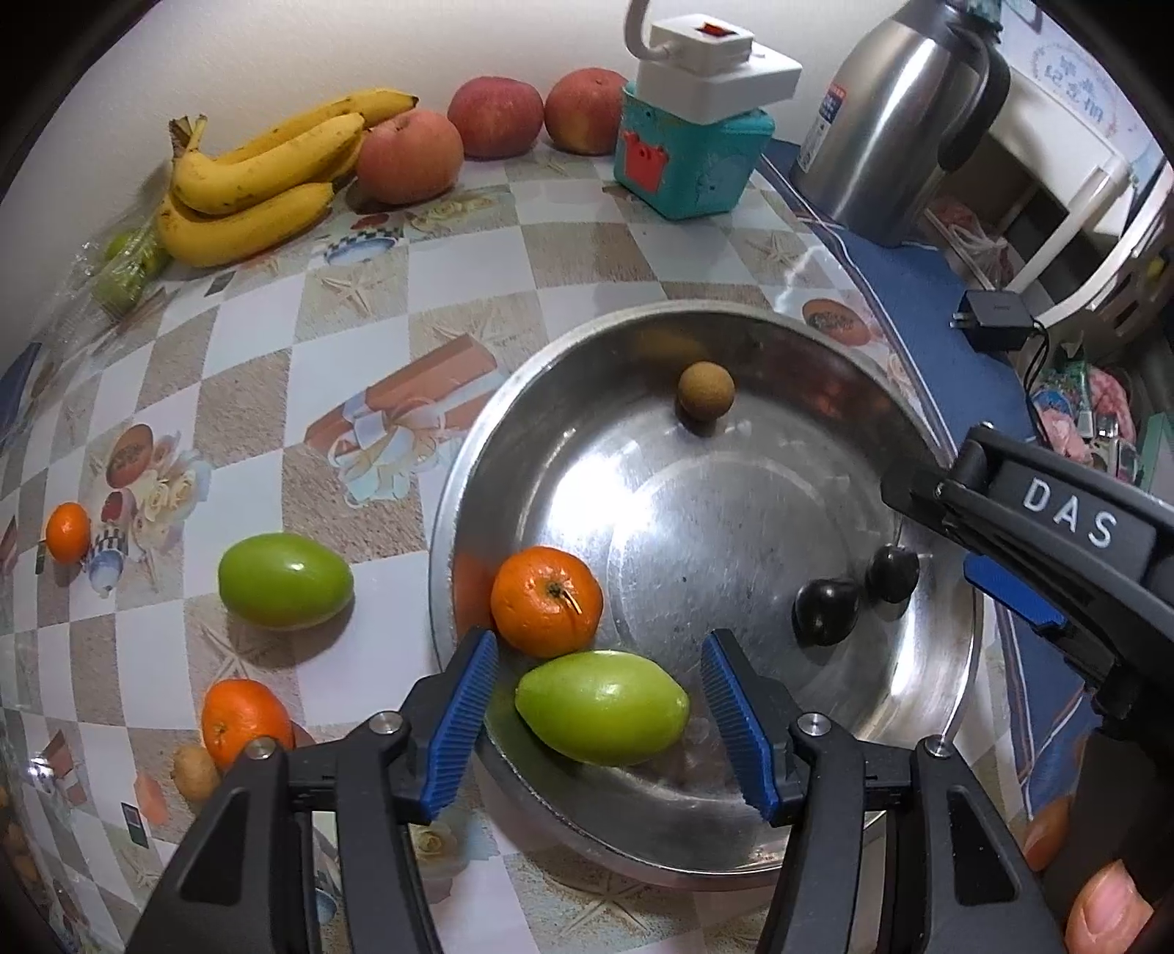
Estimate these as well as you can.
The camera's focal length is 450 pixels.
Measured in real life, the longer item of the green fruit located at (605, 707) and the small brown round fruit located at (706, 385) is the green fruit.
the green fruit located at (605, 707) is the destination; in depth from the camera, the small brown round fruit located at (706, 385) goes closer
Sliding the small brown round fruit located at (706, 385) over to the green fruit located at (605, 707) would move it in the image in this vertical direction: down.
